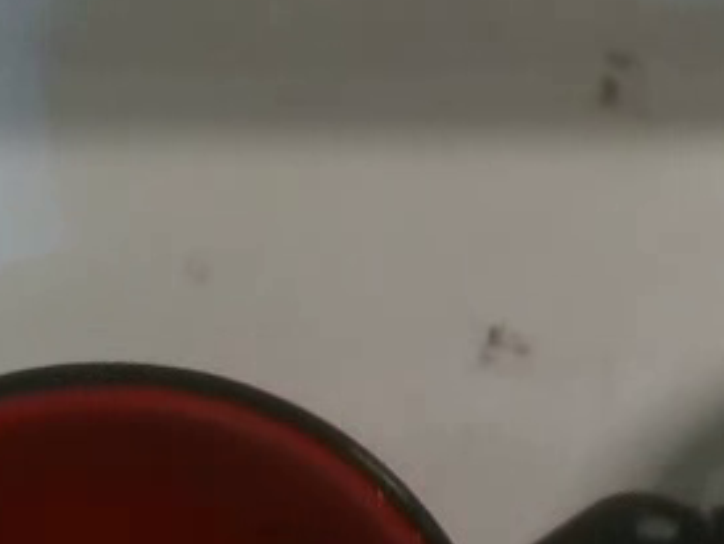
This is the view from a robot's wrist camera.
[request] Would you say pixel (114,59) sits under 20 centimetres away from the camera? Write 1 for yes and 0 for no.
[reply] 0
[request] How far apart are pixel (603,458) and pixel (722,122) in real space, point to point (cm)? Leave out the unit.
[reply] 8.7
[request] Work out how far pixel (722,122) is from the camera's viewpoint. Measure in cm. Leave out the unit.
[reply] 38.1
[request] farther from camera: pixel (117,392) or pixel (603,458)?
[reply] pixel (603,458)
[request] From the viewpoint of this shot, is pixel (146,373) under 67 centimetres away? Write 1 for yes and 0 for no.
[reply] 1
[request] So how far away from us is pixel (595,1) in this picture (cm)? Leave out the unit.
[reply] 38.9
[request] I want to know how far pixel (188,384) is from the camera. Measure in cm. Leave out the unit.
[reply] 30.8
